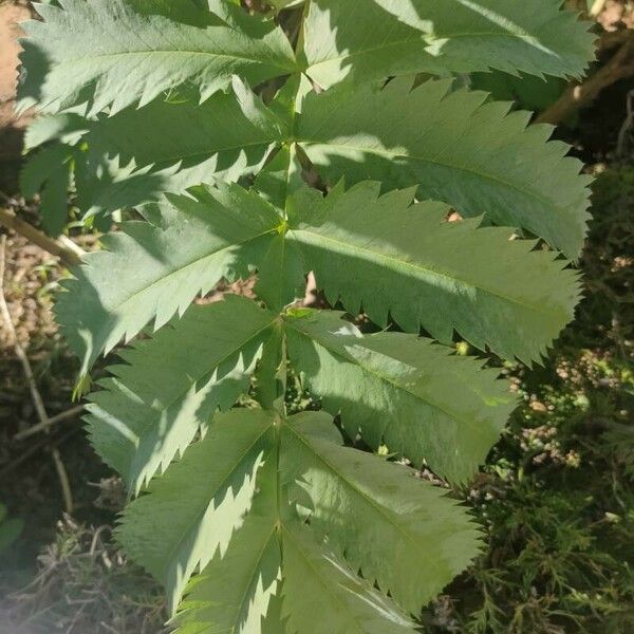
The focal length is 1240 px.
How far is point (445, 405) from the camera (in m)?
0.467
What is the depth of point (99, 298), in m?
0.473
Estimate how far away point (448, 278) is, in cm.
46.4
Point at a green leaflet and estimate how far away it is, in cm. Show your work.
Pixel: (450, 155)
Edge pixels: (304, 107), (588, 200)
Span in the image = √((588 − 304)² + (200 − 107)²) = 299 px
Real span ≈ 11.5 cm
Distance from the camera = focal length × real span ÷ span in the image = 1240 × 11.5 ÷ 299 = 47.7 cm
